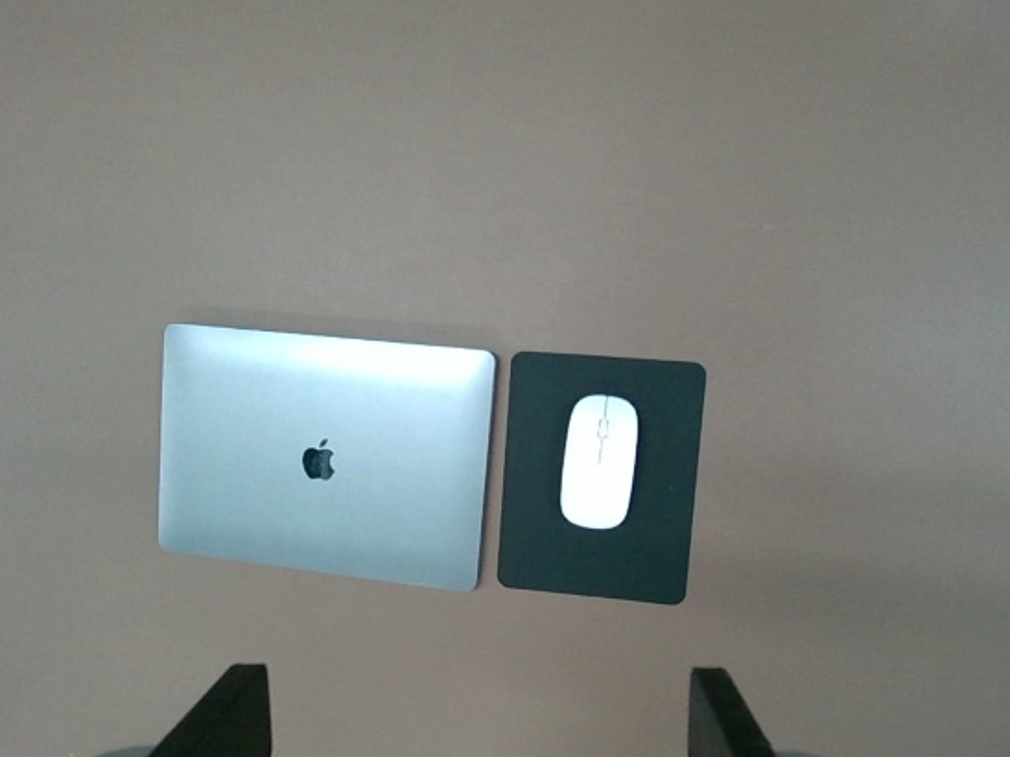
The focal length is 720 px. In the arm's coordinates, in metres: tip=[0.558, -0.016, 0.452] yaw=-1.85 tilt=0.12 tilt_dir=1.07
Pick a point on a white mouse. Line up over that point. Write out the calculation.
White mouse: at (601, 428)
Spot straight below the gripper: (576, 475)
Offset right in the picture: about 0.022 m
Offset up in the picture: about 0.040 m
Picture right, in the arm's axes = (cos(yaw), sin(yaw)) = (cos(-1.85), sin(-1.85)) = (-0.276, -0.961)
Picture up, in the arm's axes = (-sin(yaw), cos(yaw)) = (0.961, -0.276)
Move = offset right * picture right + offset up * picture up = 0.022 * (-0.276, -0.961) + 0.040 * (0.961, -0.276) = (0.032, -0.032) m
Target = tip + move = (0.558, -0.016) + (0.032, -0.032) = (0.590, -0.048) m
Length of the move = sqrt(0.032^2 + (-0.032)^2) = 0.045 m
Lined up before moving (within 0.02 m)? 0.045 >= 0.02, so no
